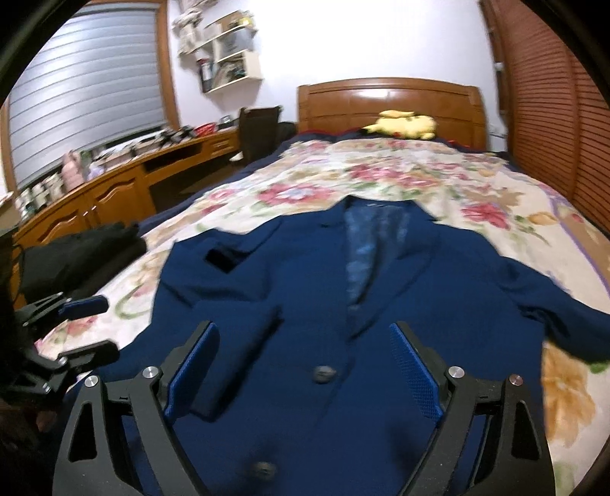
Report the depth value at point (490, 147). I need it in m.

Depth: 1.21 m.

What is the distance between the camera and point (300, 154) in m?

1.31 m.

How far off is point (475, 103) from point (300, 154) in m?

I get 1.34 m.

Guess how far point (303, 155) is from the lens. I need it in m.

Roughly 1.26 m from the viewpoint.

What's the as-the-crow-flies distance from point (303, 155) to point (490, 147) in m?

I get 1.38 m.

Depth reading at point (475, 103) in m?

Around 1.09 m.

